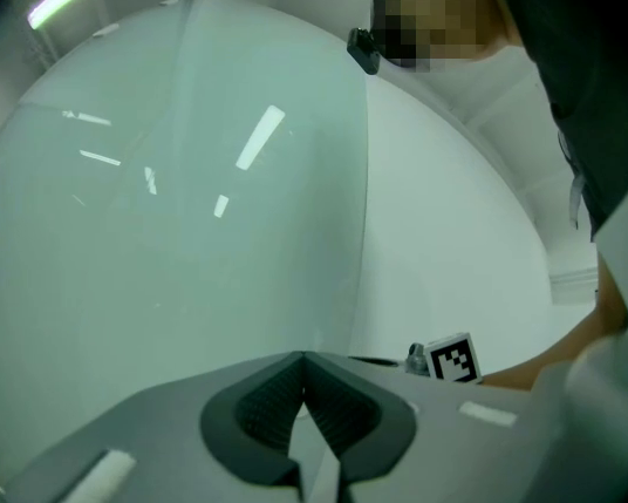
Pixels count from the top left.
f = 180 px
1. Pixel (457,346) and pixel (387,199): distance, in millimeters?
Just about 367 mm.
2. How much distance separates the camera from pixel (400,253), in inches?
The depth is 15.6 in.
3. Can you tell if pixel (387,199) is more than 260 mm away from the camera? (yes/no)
Yes
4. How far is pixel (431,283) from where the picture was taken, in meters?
Maybe 0.381 m.
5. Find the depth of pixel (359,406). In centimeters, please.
About 5.7 cm.
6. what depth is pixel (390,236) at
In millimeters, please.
About 410 mm from the camera.
